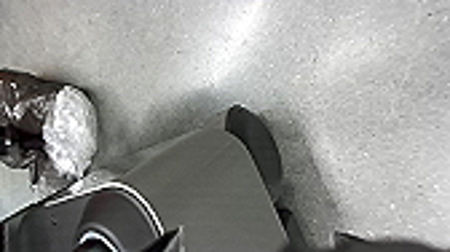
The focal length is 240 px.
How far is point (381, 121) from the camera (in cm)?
31.7
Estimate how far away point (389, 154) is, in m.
0.318
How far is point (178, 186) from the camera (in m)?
0.174
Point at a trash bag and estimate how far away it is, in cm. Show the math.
Pixel: (25, 95)
Edges: (49, 81), (49, 186)
Apparent span = 186 - 81 = 105 px
Real span ~ 24.4 cm
Depth = focal length * real span / apparent span = 240 * 24.4 / 105 = 55.8 cm
